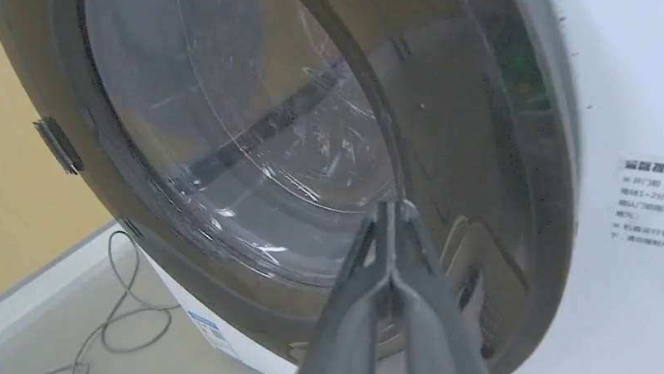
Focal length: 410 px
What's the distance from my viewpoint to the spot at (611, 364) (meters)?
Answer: 0.240 meters
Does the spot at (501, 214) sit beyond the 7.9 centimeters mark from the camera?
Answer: Yep
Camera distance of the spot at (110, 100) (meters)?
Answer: 0.400 meters
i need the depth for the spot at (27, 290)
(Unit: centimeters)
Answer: 104.0 centimeters
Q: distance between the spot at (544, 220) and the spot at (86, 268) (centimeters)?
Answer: 122.5 centimeters
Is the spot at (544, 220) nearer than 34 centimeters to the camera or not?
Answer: Yep
